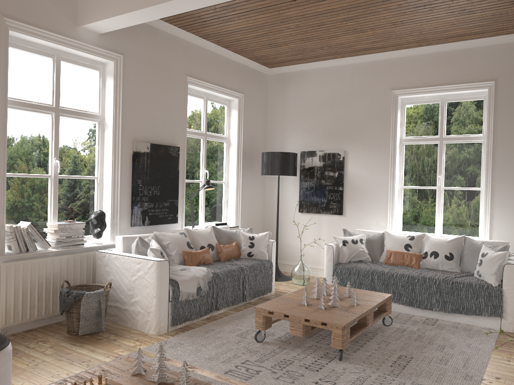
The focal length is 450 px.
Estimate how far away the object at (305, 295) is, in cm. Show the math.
Edges: (304, 286), (310, 305)
Real span ≈ 16.4 cm
Span in pixels = √((310 − 304)² + (305 − 286)²) = 20 px
Distance = focal length × real span ÷ span in pixels = 450 × 16.4 ÷ 20 = 369.0 cm
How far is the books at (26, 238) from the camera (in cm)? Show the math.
Edges: (24, 226), (31, 251)
Real span ≈ 22.4 cm
Span in pixels = √((31 − 24)² + (251 − 226)²) = 26 px
Distance = focal length × real span ÷ span in pixels = 450 × 22.4 ÷ 26 = 387.7 cm
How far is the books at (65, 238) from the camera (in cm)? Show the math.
Edges: (46, 238), (84, 238)
Real span ≈ 35.1 cm
Span in pixels = 84 − 46 = 38 px
Distance = focal length × real span ÷ span in pixels = 450 × 35.1 ÷ 38 = 415.7 cm
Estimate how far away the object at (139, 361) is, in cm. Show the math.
Edges: (139, 347), (133, 375)
Real span ≈ 15.3 cm
Span in pixels = √((139 − 133)² + (375 − 347)²) = 29 px
Distance = focal length × real span ÷ span in pixels = 450 × 15.3 ÷ 29 = 237.4 cm
